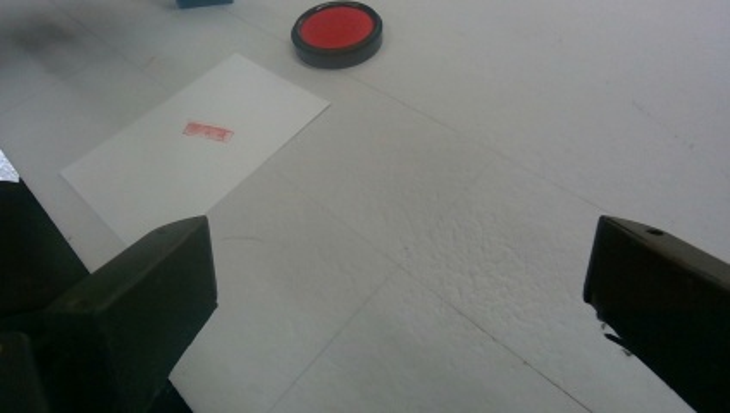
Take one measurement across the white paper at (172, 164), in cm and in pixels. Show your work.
Actual size ≈ 14.6 cm
Edges: (100, 214), (291, 85)
Size in the image = sqrt((291 - 100)^2 + (214 - 85)^2) = 230 px
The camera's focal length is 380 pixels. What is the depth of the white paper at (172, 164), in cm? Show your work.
Distance = focal length * actual size / size in the image = 380 * 14.6 / 230 = 24.1 cm
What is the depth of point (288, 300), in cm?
18.1
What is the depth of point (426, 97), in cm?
24.9
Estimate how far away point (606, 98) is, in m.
0.23
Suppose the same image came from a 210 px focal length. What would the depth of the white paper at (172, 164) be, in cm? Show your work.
Distance = focal length * actual size / size in the image = 210 * 14.6 / 230 = 13.3 cm
